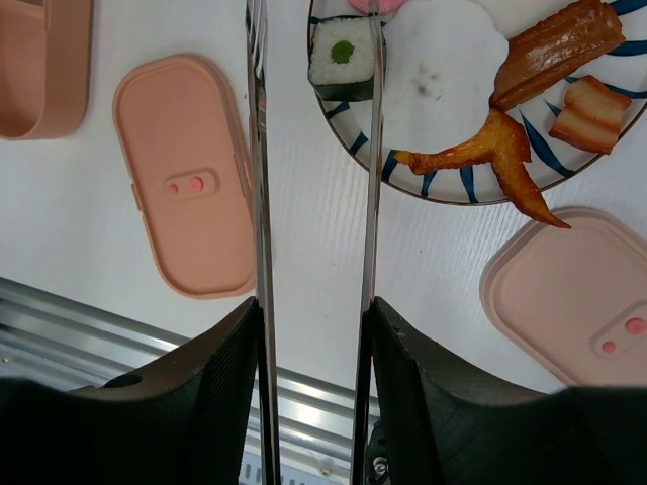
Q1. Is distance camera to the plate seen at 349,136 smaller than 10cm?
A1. No

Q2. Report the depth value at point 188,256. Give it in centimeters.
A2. 32.4cm from the camera.

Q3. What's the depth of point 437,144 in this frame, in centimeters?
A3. About 23.0cm.

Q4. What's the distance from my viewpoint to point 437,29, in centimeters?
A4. It's roughly 22.8cm from the lens.

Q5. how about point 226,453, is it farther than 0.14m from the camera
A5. No

